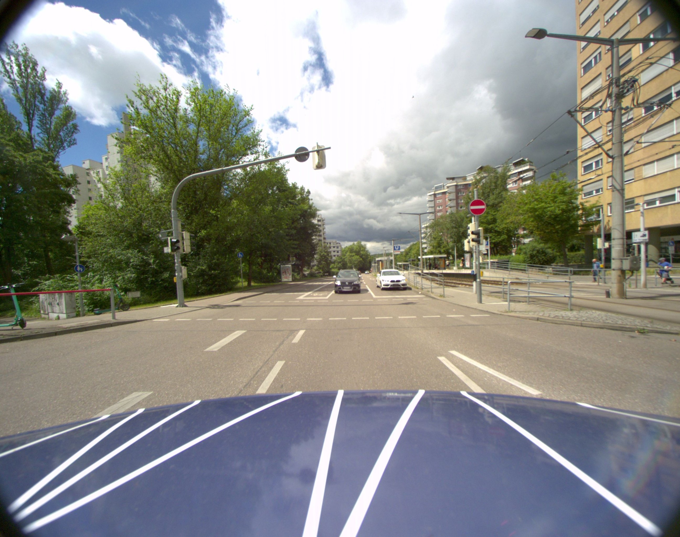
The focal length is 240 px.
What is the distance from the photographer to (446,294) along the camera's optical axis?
1356 cm

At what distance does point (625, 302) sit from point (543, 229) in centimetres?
2462

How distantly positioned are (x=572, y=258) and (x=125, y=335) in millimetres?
47105

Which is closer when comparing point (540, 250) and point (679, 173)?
point (679, 173)

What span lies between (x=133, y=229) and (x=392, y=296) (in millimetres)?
18325

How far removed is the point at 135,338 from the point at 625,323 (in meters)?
12.1

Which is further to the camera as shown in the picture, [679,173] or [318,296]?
[679,173]

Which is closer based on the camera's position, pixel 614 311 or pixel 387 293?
pixel 614 311

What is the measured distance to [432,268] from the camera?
47754 millimetres

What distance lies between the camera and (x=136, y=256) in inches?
558

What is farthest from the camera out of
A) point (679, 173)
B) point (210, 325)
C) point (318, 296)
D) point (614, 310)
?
point (679, 173)

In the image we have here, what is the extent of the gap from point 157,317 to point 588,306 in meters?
15.1

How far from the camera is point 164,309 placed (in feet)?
36.5

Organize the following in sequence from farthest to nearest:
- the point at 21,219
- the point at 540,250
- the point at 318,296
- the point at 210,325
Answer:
the point at 540,250
the point at 21,219
the point at 318,296
the point at 210,325

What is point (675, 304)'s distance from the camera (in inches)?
327

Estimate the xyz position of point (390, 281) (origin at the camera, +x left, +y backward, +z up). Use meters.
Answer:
(-3.30, -16.13, -0.70)

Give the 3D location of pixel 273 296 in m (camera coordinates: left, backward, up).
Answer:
(4.27, -14.98, -1.59)

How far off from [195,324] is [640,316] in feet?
42.8

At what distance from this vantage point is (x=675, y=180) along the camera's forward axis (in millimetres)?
19356

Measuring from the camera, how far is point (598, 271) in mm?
13353

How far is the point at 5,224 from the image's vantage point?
56.9 ft

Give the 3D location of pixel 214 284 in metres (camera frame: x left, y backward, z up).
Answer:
(8.74, -16.48, -0.93)

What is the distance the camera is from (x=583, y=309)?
800cm
